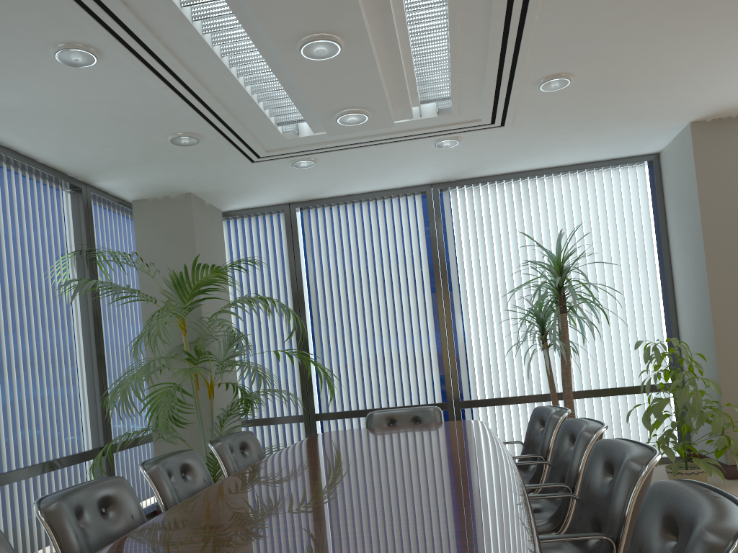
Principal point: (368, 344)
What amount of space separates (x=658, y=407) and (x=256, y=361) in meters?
4.03

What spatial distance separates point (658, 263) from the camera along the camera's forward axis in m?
6.38

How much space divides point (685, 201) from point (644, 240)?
29.2 inches

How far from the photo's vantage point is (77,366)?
533 cm

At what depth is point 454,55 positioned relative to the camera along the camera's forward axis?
12.3 ft

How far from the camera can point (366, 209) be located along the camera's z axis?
675cm

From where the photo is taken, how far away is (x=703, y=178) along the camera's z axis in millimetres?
5383

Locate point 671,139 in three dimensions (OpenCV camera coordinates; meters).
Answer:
(2.78, -1.88, 5.84)

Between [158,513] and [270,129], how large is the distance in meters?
3.69

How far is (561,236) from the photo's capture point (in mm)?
5452

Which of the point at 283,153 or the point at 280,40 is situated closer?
the point at 280,40

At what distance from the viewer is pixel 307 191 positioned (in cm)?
638

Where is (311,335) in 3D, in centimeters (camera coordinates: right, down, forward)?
(-62, -10, 687)

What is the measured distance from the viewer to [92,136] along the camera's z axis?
446 cm

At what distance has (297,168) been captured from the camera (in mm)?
5634

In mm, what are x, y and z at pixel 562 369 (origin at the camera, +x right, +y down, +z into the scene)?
(1771, 235, 5818)

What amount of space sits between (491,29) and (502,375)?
375cm

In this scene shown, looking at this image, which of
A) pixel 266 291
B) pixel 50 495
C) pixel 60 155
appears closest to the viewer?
pixel 50 495

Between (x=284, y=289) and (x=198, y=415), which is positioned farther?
(x=284, y=289)

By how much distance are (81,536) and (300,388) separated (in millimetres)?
4180

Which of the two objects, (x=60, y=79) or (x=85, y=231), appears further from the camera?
(x=85, y=231)

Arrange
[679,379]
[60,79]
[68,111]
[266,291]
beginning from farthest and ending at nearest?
[266,291]
[679,379]
[68,111]
[60,79]

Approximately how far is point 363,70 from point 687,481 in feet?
8.72
